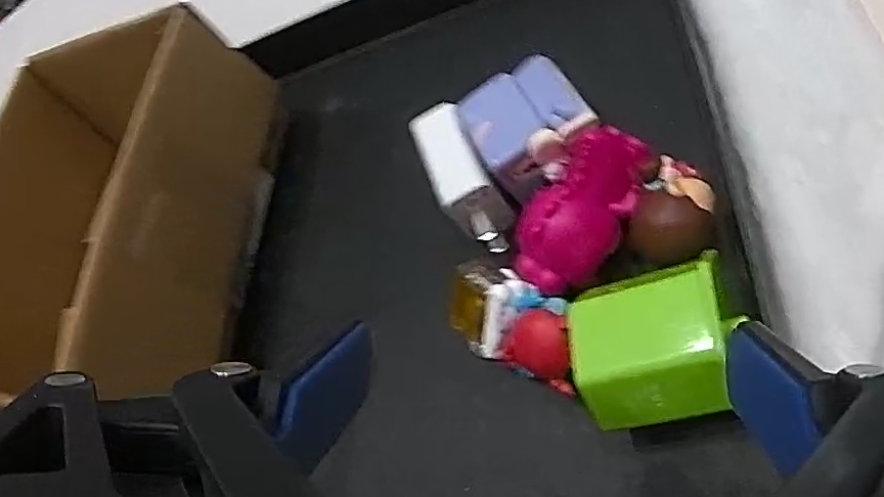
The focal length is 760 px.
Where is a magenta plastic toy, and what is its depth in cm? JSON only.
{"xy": [578, 201], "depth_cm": 27.6}
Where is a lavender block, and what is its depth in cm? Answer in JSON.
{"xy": [527, 109], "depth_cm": 29.3}
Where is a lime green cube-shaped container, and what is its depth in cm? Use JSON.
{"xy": [645, 345], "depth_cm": 22.6}
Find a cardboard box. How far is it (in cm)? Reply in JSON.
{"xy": [118, 181], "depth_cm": 27.7}
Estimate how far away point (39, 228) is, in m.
0.360
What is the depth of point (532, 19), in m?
0.372
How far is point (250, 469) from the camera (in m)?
0.068
